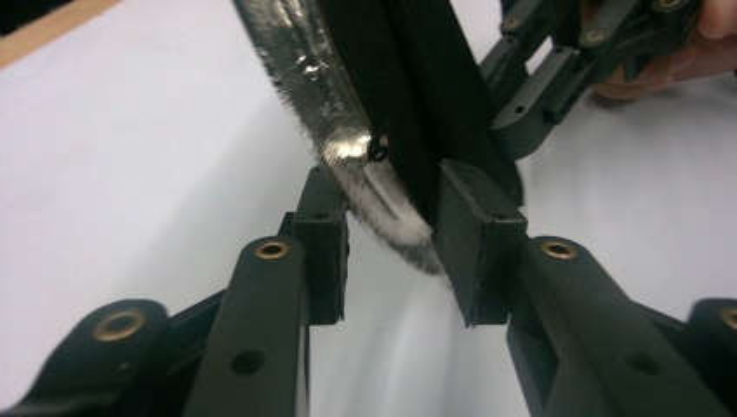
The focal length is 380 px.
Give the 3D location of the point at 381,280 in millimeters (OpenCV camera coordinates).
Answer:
(5, 30, 159)

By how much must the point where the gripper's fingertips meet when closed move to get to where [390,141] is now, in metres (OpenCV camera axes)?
(0.002, -0.015, 0.005)

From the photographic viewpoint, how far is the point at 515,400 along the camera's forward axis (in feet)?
0.42

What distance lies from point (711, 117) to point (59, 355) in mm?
308

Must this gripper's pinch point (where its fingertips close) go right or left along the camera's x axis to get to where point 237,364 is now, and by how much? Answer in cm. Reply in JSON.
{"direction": "left", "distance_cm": 2.3}

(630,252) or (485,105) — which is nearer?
(485,105)

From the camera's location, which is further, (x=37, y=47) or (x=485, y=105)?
(x=37, y=47)

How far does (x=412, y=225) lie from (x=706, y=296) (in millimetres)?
131

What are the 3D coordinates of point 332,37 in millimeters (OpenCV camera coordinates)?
(-9, -45, 98)

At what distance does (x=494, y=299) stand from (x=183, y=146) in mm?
200

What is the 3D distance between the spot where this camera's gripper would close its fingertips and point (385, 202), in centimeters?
0.7

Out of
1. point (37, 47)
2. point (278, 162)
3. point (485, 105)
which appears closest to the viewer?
point (485, 105)

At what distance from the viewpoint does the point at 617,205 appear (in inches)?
7.15

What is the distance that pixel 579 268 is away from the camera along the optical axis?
0.07 meters

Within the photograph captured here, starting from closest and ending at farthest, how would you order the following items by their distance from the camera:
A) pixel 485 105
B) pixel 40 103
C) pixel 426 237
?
pixel 426 237
pixel 485 105
pixel 40 103

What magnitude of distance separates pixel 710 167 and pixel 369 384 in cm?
20.7

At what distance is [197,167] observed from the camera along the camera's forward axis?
0.21 meters

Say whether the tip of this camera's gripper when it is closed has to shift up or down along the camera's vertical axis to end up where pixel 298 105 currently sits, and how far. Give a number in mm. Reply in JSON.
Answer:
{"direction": "up", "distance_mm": 23}

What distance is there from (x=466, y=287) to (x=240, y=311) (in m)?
0.05

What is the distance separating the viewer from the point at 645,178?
0.19 m

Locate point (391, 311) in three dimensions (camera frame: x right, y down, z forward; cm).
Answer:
(0.9, 4.1, 15.0)

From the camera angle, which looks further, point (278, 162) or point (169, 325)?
point (278, 162)

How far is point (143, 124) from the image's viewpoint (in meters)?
0.23

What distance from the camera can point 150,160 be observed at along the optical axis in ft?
0.69

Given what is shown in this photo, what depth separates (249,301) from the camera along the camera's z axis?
0.06m

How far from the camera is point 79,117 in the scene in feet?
0.79

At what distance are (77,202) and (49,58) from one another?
0.19 metres
